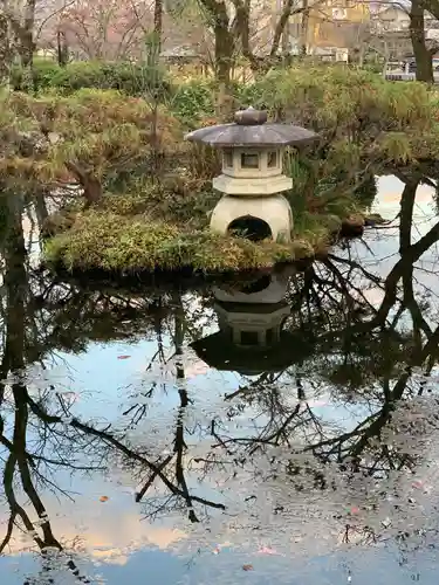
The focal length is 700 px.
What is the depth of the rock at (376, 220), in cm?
996.9
